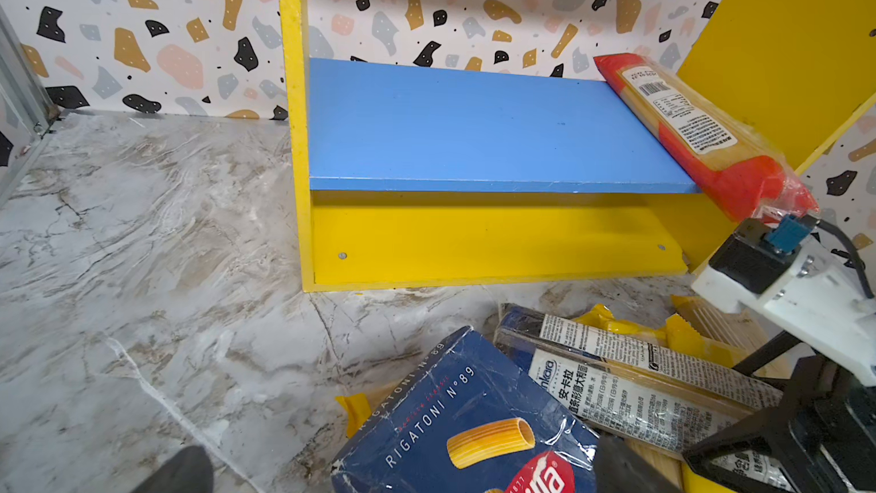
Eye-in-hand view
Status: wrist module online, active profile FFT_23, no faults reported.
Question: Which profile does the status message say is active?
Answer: FFT_23

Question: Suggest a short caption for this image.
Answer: Pasta packages around a colorful shelf

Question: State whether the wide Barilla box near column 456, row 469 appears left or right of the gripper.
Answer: Right.

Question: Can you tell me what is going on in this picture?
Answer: Several packages of pasta lie on a marble-look surface in front of a yellow and blue shelf, with one package on the shelf and part of another robotic device at the right.

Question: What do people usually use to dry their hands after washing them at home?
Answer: A towel

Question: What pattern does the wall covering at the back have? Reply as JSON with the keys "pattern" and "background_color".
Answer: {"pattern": "terrazzo-style speckles", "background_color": "white"}

